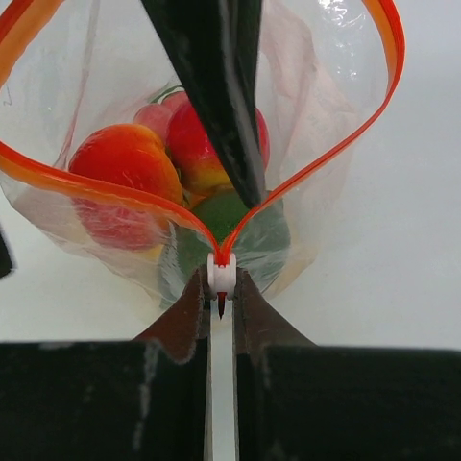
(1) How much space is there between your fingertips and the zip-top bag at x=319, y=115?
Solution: about 33.5 centimeters
